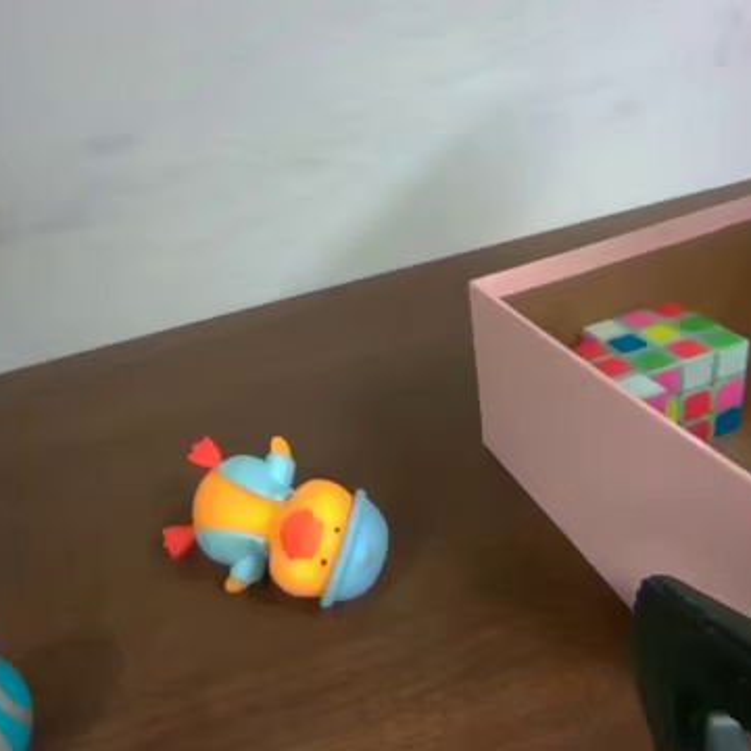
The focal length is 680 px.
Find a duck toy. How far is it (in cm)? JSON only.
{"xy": [301, 533], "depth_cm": 29.2}
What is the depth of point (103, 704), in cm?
29.0
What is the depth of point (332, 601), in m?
0.294
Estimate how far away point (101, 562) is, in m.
0.368
